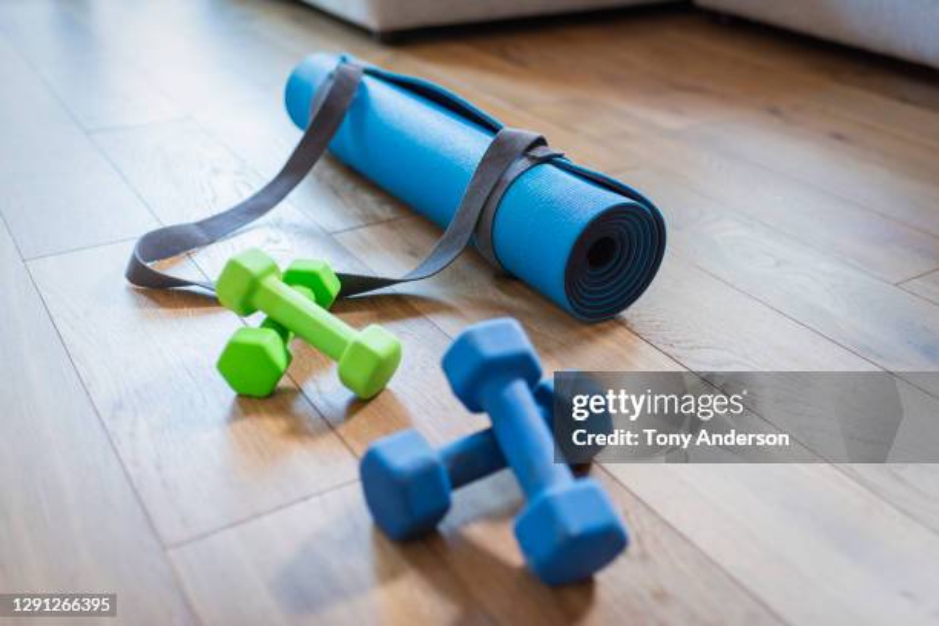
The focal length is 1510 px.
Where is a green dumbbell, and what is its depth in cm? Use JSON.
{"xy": [310, 321], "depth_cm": 136.3}
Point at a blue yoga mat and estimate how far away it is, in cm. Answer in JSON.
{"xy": [531, 217], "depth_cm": 148.3}
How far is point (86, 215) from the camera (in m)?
1.688
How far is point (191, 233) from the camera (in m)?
1.608
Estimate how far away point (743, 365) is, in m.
1.438
